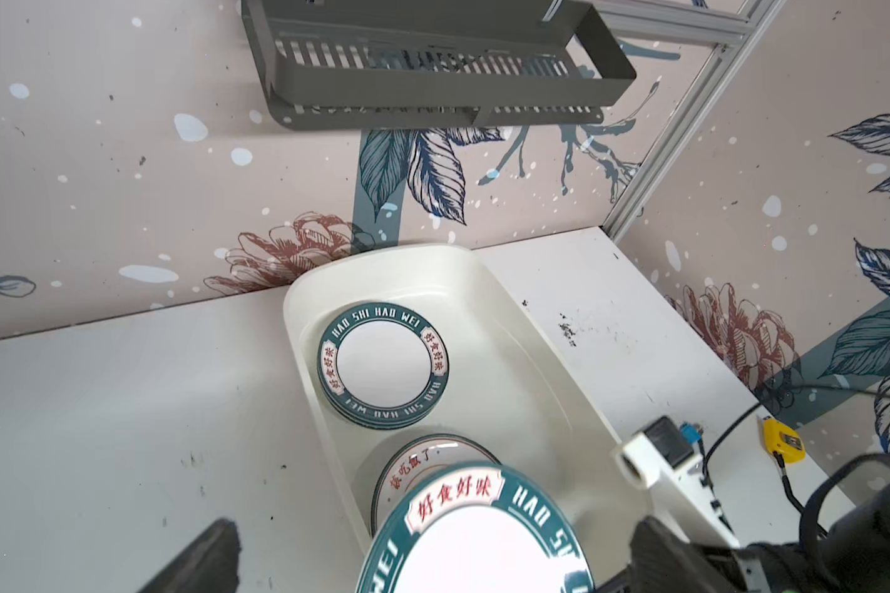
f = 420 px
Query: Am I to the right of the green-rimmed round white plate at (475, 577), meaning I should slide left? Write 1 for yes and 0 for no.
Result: 0
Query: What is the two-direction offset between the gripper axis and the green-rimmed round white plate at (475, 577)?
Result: 0.027 m right / 0.178 m down
